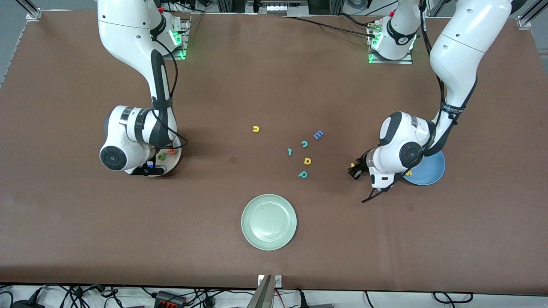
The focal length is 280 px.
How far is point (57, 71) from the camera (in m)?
1.238
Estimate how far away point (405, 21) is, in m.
1.066
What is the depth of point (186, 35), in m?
1.310
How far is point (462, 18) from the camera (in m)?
0.623
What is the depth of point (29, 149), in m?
1.122
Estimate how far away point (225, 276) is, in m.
0.969
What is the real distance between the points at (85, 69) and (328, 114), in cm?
109.2
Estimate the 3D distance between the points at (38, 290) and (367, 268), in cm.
114.4
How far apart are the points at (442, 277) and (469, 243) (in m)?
0.164
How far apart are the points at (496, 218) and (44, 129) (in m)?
1.805
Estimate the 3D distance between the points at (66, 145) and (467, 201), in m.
1.585
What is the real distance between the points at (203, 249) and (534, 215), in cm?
121.4
